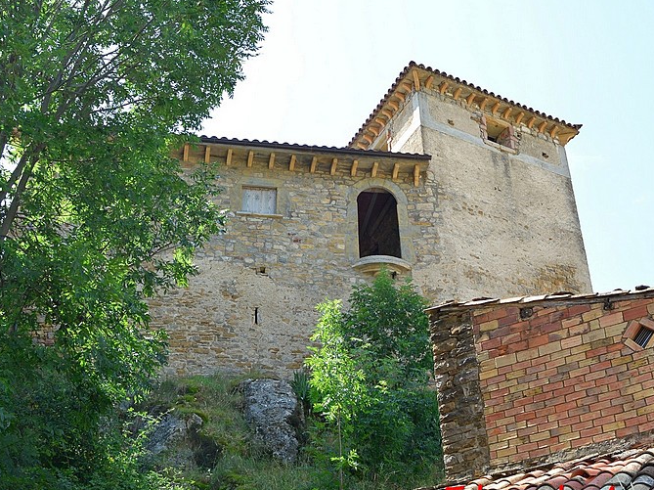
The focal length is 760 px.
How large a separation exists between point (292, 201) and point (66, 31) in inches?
423

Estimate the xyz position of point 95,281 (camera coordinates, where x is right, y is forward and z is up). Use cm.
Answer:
(-221, 725, -34)

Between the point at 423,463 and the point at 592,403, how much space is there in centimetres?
473

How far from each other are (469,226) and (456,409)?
37.8ft

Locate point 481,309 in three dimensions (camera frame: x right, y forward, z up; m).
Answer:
(1.67, 8.21, -0.70)

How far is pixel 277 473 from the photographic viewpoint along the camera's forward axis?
11.4 metres

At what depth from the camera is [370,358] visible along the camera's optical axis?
42.0 feet

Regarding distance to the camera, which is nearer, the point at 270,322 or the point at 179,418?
the point at 179,418

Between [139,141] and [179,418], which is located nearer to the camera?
[139,141]

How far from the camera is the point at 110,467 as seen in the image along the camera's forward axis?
9477mm

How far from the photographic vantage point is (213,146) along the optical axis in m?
17.8

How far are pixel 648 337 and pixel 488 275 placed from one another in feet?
37.7

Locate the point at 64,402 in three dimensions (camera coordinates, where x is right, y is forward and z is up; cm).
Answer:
(-308, 894, -185)

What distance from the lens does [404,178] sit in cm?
1895

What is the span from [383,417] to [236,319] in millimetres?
6015

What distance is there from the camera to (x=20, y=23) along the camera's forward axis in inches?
296

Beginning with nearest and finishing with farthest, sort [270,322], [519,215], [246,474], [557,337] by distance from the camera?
[557,337] → [246,474] → [270,322] → [519,215]

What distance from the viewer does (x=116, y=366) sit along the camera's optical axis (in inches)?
296

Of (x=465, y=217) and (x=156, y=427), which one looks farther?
(x=465, y=217)

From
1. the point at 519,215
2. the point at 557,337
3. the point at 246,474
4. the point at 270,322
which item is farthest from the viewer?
the point at 519,215

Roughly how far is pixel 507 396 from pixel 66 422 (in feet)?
16.4

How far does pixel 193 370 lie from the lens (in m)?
15.6

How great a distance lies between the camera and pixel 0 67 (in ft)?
25.8
